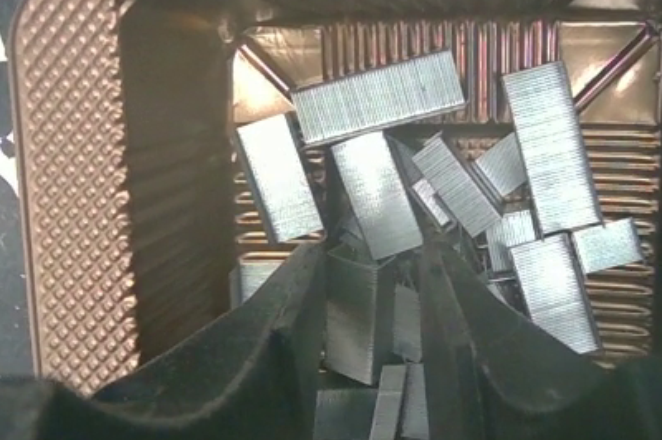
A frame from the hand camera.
<question>Is the silvery staple strip @ x=538, y=88's width under 2.3 centimeters?</question>
<answer>Yes</answer>
<question>length the silvery staple strip @ x=538, y=88 please
Round it.</question>
<answer>3 centimeters</answer>
